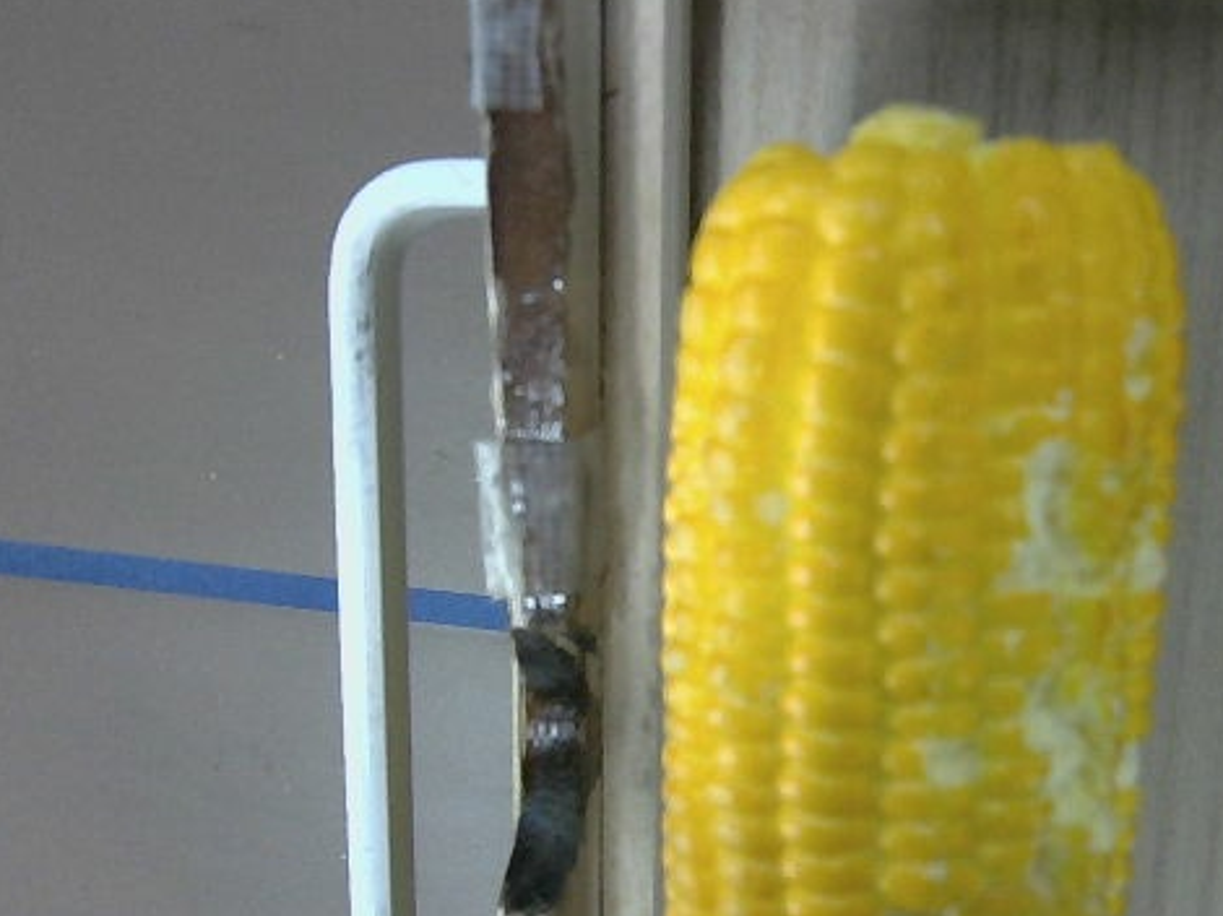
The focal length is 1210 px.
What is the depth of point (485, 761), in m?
0.360
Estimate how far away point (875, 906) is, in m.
0.117
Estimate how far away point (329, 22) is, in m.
0.326
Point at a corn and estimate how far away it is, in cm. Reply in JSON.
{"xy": [930, 404], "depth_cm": 10.5}
